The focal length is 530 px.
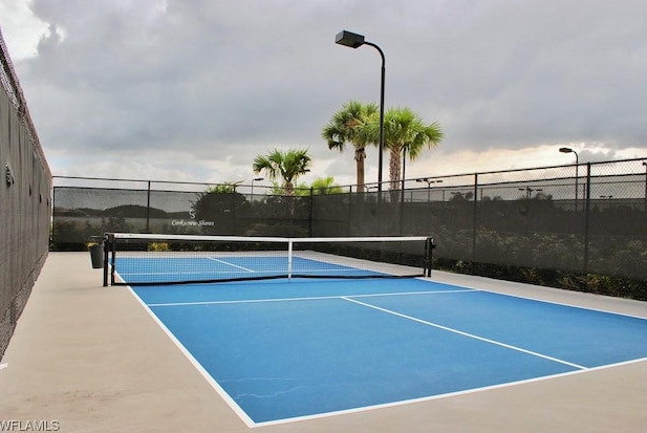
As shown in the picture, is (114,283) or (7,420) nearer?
(7,420)

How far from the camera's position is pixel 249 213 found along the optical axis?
22037 millimetres

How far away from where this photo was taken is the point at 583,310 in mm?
8841

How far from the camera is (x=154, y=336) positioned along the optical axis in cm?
612

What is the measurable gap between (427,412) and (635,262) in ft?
26.6

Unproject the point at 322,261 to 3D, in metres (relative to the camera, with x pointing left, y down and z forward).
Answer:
(0.04, 1.51, 17.85)

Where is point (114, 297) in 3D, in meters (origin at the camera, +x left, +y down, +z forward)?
(3.49, 1.35, 8.87)

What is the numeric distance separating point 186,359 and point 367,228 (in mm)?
13978

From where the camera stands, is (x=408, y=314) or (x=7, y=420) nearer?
(x=7, y=420)

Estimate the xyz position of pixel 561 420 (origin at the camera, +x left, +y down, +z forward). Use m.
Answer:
(-1.69, 1.45, 3.79)

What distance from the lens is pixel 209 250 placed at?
2165 centimetres

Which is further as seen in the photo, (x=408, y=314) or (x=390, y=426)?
(x=408, y=314)

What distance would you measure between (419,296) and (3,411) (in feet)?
24.7

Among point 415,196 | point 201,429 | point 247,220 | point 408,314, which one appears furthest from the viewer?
point 247,220

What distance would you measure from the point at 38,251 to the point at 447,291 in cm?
847

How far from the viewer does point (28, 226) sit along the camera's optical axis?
781 centimetres

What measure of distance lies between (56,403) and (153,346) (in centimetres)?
177

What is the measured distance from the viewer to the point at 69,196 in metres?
19.3

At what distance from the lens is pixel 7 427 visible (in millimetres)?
3397

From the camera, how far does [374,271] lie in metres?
15.2

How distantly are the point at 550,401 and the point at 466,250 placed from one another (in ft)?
33.3

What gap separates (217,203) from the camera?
21470 millimetres

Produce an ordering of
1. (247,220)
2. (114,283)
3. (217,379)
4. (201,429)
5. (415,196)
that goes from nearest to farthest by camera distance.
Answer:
(201,429) < (217,379) < (114,283) < (415,196) < (247,220)
